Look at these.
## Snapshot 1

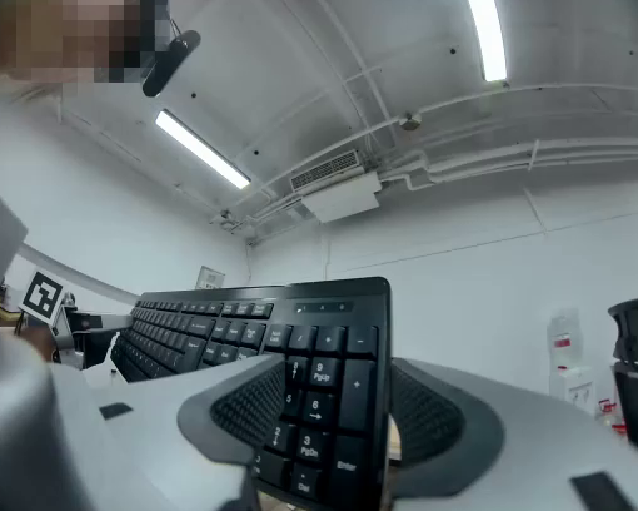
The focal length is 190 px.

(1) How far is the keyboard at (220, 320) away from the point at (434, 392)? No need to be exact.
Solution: ~15 cm
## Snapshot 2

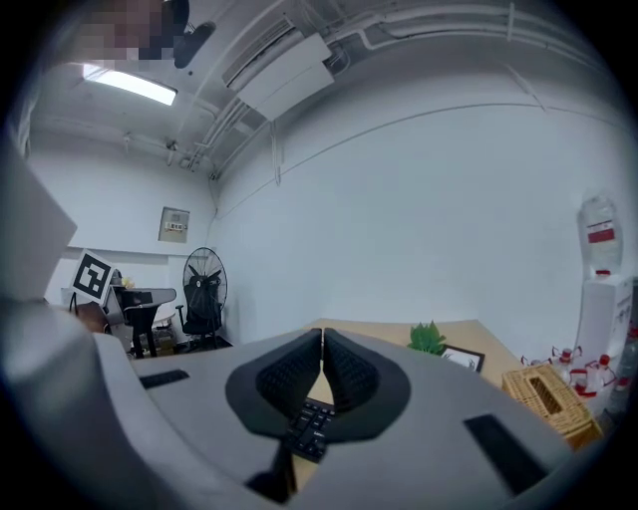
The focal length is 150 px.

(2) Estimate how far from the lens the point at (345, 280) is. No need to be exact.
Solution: ~98 cm
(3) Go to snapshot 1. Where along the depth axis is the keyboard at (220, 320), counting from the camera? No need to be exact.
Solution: ~14 cm
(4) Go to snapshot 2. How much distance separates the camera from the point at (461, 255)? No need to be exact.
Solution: ~63 cm
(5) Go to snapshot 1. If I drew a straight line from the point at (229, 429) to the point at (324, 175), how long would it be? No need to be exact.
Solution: ~226 cm
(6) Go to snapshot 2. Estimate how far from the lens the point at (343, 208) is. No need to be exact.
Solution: ~102 cm
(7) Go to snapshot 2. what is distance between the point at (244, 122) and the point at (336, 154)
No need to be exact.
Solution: ~156 cm
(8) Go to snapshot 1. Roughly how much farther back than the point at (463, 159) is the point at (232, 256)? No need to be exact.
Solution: ~165 cm
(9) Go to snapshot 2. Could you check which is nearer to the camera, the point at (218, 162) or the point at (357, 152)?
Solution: the point at (357, 152)
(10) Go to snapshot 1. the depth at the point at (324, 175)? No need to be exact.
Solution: ~209 cm
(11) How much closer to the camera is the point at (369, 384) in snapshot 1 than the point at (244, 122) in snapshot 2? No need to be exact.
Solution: 141 cm
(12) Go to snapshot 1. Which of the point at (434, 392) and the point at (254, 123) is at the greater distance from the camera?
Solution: the point at (254, 123)
